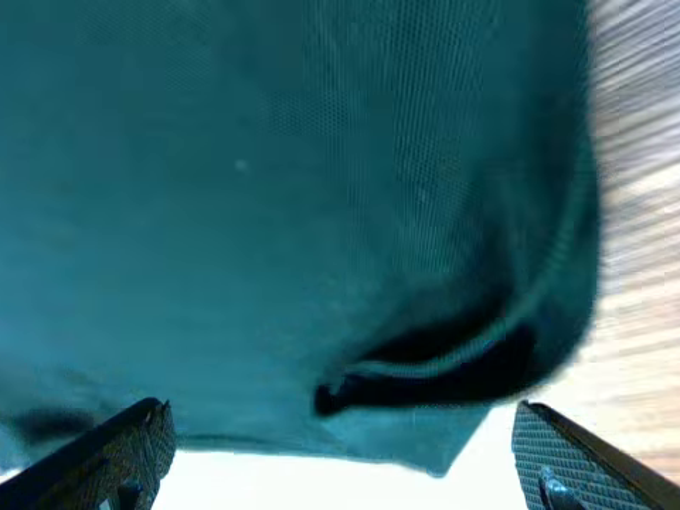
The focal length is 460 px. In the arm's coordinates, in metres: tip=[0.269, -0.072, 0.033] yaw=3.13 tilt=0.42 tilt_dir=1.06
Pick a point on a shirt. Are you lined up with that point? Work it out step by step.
Shirt: pixel (462, 353)
Going straight down, the gripper lands at: (380, 255)
Offset right in the picture ≈ 0.029 m
Offset up in the picture ≈ -0.036 m
Picture right, in the arm's axes = (cos(yaw), sin(yaw)) = (cos(3.13), sin(3.13)) = (-1.000, 0.012)
Picture up, in the arm's axes = (-sin(yaw), cos(yaw)) = (-0.012, -1.000)
Move = offset right × picture right + offset up × picture up = 0.029 × (-1.000, 0.012) + (-0.036) × (-0.012, -1.000) = (-0.029, 0.036) m
New position = tip + move = (0.269, -0.072) + (-0.029, 0.036) = (0.240, -0.036) m
Length of the move = √((-0.029)² + 0.036²) = 0.046 m
Lined up (within 0.02 m)? 0.046 ≥ 0.02, so no
